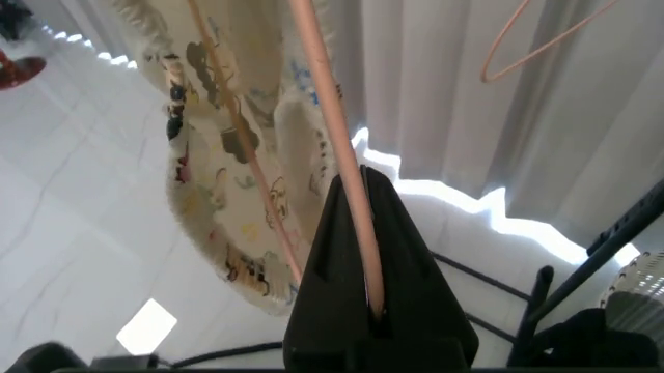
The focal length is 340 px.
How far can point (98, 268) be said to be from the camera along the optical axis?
51.38 inches

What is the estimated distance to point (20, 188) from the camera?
1.650m

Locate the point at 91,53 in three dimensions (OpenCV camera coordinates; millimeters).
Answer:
(-1600, -893, 2223)

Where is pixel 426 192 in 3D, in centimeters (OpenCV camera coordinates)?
(37.8, 2.5, 129.8)

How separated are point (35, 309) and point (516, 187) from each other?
1.813 m

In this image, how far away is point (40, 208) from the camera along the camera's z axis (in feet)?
5.076

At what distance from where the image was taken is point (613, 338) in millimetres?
495

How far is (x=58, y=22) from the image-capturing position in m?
2.295

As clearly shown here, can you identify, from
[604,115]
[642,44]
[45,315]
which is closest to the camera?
[642,44]

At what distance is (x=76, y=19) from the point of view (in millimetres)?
2080

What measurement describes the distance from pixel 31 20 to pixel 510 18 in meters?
3.357

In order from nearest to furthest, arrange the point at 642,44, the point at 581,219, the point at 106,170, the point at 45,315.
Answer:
the point at 642,44, the point at 581,219, the point at 45,315, the point at 106,170

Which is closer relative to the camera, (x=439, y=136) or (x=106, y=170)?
(x=439, y=136)

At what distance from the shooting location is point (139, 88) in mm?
1911

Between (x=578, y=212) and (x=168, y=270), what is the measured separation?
1.417 metres

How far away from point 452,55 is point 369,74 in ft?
1.005

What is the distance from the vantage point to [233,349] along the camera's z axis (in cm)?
105.1

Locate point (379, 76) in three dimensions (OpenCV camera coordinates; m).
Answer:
(0.169, -0.374, 1.138)

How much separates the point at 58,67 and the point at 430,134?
8.160ft

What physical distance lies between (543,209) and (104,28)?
8.082ft

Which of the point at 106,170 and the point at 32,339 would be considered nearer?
the point at 32,339

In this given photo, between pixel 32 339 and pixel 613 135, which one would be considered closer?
pixel 613 135

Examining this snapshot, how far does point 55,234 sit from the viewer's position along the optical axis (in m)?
1.443
